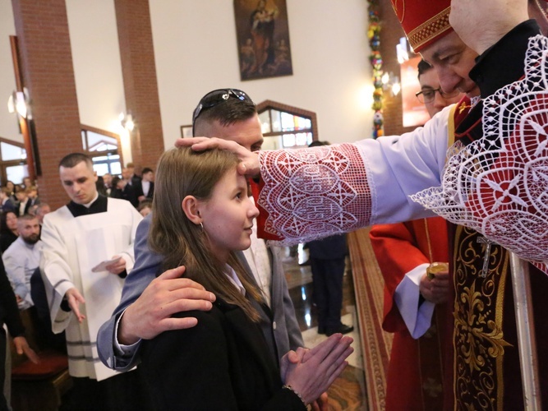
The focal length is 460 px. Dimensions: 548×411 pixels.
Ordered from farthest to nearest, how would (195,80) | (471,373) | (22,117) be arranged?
(195,80) > (22,117) > (471,373)

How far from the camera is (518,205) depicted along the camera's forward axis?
2.37 ft

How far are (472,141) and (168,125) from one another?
472 inches

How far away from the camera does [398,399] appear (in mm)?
1732

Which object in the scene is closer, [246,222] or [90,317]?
[246,222]

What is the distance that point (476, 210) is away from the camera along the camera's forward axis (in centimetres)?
75

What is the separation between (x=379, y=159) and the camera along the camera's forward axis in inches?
48.9

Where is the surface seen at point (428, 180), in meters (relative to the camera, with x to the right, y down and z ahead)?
(0.42, -0.07, 1.24)

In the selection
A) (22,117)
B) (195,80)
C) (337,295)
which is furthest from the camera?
(195,80)

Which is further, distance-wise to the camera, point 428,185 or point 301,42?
point 301,42

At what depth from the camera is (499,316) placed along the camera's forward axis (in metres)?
1.04

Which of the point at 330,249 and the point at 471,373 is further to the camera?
the point at 330,249

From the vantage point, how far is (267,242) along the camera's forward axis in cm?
129

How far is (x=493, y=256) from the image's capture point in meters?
1.07

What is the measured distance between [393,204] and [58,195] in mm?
6700

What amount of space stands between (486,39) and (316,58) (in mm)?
12246

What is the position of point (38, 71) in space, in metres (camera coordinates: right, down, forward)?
(-3.49, -1.97, 6.71)

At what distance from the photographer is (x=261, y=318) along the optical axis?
1344mm

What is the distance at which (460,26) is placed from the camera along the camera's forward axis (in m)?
0.76

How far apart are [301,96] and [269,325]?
1168cm

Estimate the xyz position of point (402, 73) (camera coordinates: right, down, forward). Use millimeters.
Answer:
(1783, -1835, 6380)

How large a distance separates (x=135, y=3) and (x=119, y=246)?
32.1 ft

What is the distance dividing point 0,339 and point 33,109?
5.57 metres
